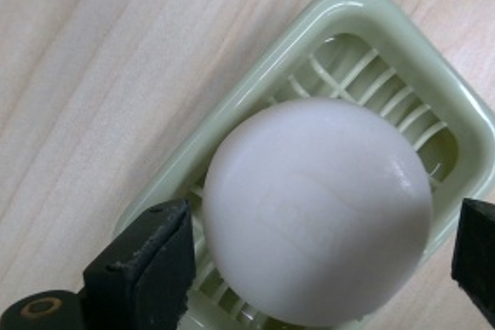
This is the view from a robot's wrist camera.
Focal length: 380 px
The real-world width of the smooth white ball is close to 57 millimetres.
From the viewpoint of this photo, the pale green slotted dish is 130 millimetres away.
